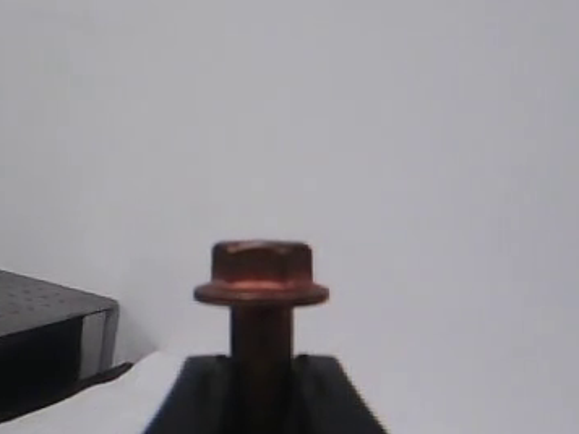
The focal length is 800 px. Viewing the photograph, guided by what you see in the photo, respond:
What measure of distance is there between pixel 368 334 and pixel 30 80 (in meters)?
0.501

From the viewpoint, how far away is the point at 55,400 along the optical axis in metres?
0.783

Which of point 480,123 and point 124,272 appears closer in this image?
point 480,123

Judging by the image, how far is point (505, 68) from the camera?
0.752 m

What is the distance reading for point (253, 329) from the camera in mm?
111

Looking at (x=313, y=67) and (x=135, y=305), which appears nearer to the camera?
(x=313, y=67)

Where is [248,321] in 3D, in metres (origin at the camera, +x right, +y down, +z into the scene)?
(-0.006, 0.015, 0.112)

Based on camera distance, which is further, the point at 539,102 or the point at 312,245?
the point at 312,245

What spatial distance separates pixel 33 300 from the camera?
0.871 metres

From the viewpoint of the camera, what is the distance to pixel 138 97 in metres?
0.894

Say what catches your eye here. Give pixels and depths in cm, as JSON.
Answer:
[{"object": "copper bolt", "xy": [258, 327], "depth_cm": 11.1}]

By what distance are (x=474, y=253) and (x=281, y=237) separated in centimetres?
19.8

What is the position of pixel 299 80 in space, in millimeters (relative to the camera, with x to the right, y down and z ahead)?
(10, -142, 825)

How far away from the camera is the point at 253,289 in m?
0.113

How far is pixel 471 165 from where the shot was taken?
0.769 metres

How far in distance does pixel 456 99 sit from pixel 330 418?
2.314ft

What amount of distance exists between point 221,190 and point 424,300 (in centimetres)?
24.4

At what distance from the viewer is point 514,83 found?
75.0 centimetres
